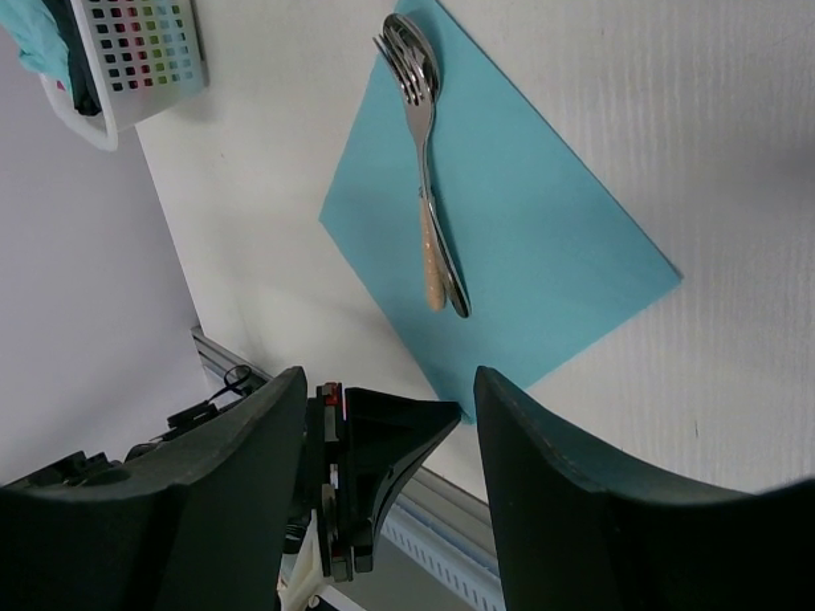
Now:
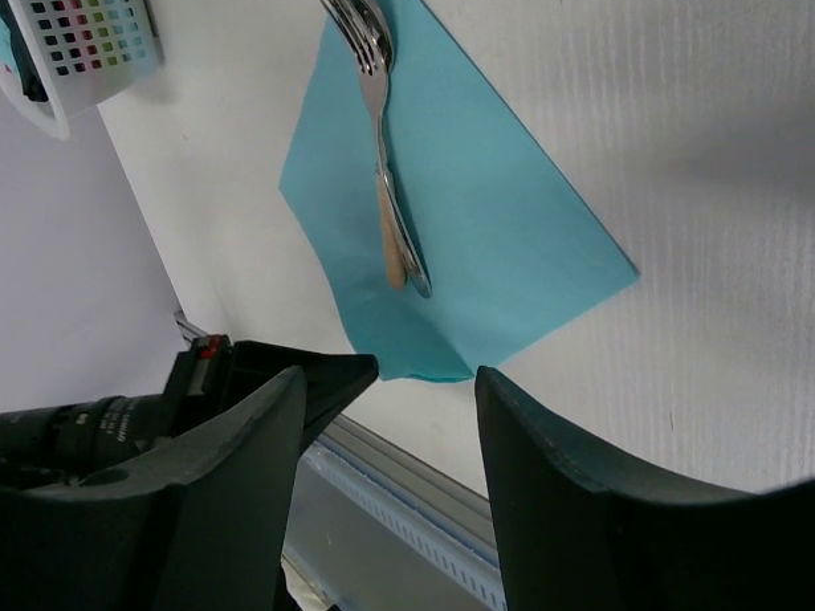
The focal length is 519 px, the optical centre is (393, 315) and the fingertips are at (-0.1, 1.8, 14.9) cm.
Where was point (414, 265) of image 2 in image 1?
[454, 285]
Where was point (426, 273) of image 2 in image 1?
[465, 293]
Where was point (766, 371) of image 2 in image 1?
[790, 379]
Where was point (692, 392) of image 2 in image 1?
[717, 400]
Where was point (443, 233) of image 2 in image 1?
[484, 253]
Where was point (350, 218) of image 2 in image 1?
[392, 241]
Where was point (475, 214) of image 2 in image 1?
[517, 233]
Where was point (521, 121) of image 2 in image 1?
[562, 141]
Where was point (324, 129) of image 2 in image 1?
[367, 155]
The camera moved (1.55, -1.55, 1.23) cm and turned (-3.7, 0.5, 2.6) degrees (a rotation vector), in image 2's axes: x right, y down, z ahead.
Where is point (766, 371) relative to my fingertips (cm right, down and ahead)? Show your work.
Same point in image 1: (790, 379)
Lens distortion: small
With the camera's turn undone = (790, 379) rotated by (3.7, -0.5, -2.6) degrees = (783, 327)
Shift in y = 327 − 371 = -44 px
Pixels from centre = 327 − 315 = 12 px
Depth = (focal length × move down − pixels from centre × move ahead) ÷ shift = (519 × (-1.55) − 12 × 1.23) ÷ (-44) = (-804.45 − 14.76) ÷ (-44) = -819.21 ÷ (-44) = 18.6 cm
Right of the camera = (x − centre x) × depth ÷ focal length = (766 − 393) × 18.6 ÷ 519 = 13.4 cm
Down from the camera = (y − centre y) × depth ÷ focal length = (371 − 315) × 18.6 ÷ 519 = 2.0 cm
Offset = (right, down, depth) − fingertips = (13.4, 2.0, 18.6) − (-0.1, 1.8, 14.9) = (13.5, 0.2, 3.7) cm
Between the fingers? no
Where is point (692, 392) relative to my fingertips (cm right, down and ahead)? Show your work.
Same point in image 1: (717, 400)
Lens distortion: small
With the camera's turn undone = (717, 400) rotated by (3.7, -0.5, -2.6) degrees = (711, 351)
Shift in y = 351 − 392 = -41 px
Pixels from centre = 351 − 315 = 36 px
Depth = (focal length × move down − pixels from centre × move ahead) ÷ shift = (519 × (-1.55) − 36 × 1.23) ÷ (-41) = (-804.45 − 44.28) ÷ (-41) = -848.73 ÷ (-41) = 20.7 cm
Right of the camera = (x − centre x) × depth ÷ focal length = (692 − 393) × 20.7 ÷ 519 = 11.9 cm
Down from the camera = (y − centre y) × depth ÷ focal length = (392 − 315) × 20.7 ÷ 519 = 3.1 cm
Offset = (right, down, depth) − fingertips = (11.9, 3.1, 20.7) − (-0.1, 1.8, 14.9) = (12.0, 1.3, 5.8) cm
Between the fingers? no
